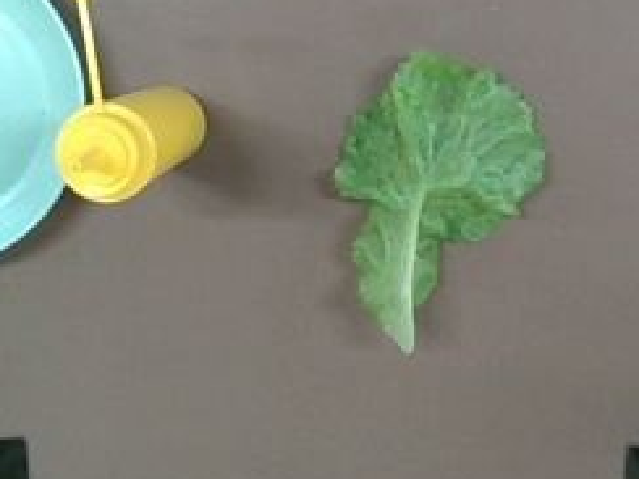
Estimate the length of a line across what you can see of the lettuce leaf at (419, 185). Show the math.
Physical size ≈ 14.1 cm
Endpoints: (356, 268), (500, 81)
Size in the image = √((500 - 356)² + (268 - 81)²) = 236 px
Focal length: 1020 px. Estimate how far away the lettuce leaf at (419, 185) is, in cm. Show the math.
Distance = focal length × physical size / size in the image = 1020 × 14.1 / 236 = 60.9 cm
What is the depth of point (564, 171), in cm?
61.9
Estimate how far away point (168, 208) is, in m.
0.62
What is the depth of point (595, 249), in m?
0.62
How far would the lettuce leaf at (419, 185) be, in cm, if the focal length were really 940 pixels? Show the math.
Distance = focal length × physical size / size in the image = 940 × 14.1 / 236 = 56.2 cm
